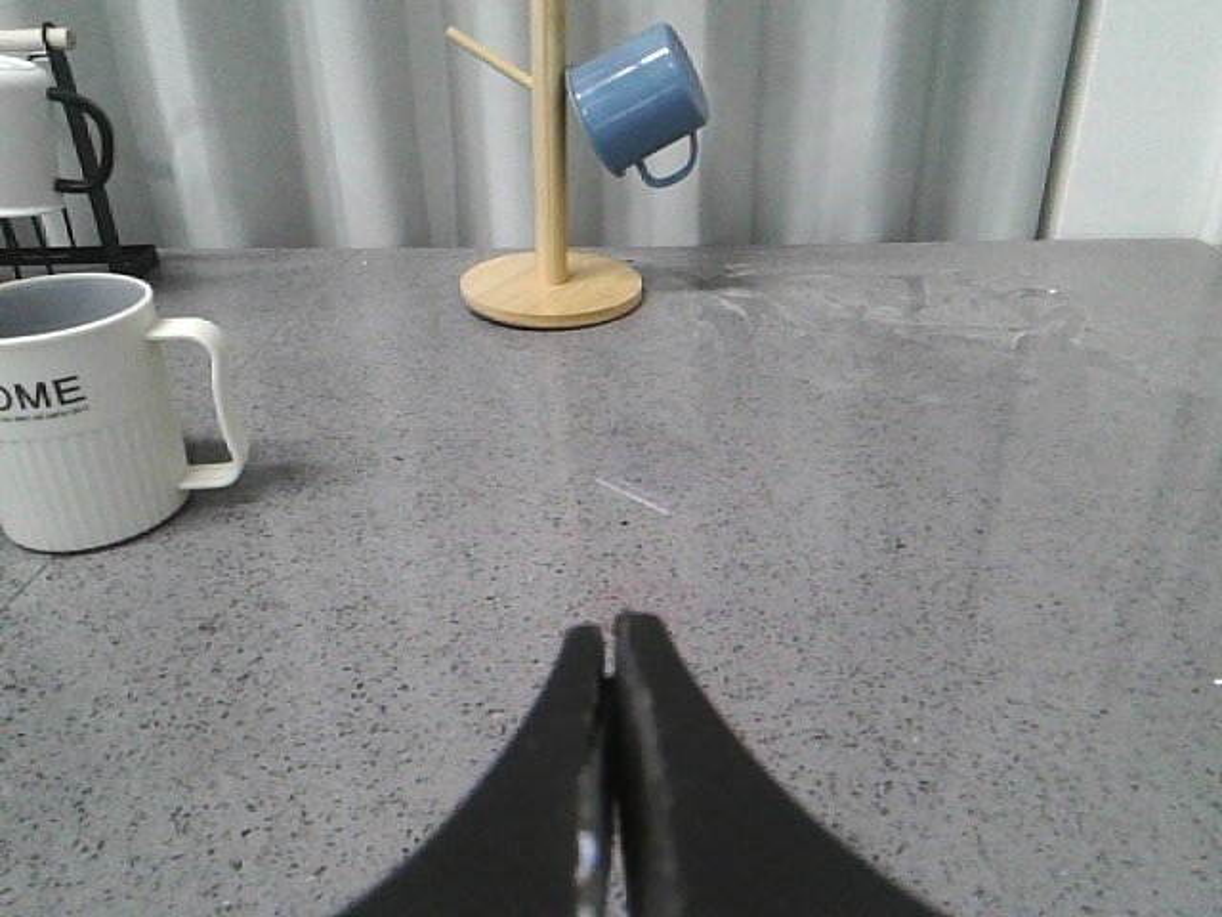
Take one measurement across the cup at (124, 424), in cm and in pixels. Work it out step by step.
Actual size ≈ 11.2 cm
Endpoints: (124, 276), (124, 541)
Apparent size = 541 - 276 = 265 px
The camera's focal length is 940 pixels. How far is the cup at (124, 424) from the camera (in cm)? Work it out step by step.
Distance from the camera = focal length · actual size / apparent size = 940 · 11.2 / 265 = 39.7 cm
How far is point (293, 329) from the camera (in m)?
0.620
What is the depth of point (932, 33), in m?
0.726
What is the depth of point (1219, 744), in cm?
29.1
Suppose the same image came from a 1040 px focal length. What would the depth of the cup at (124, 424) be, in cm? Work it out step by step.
Distance from the camera = focal length · actual size / apparent size = 1040 · 11.2 / 265 = 44.0 cm
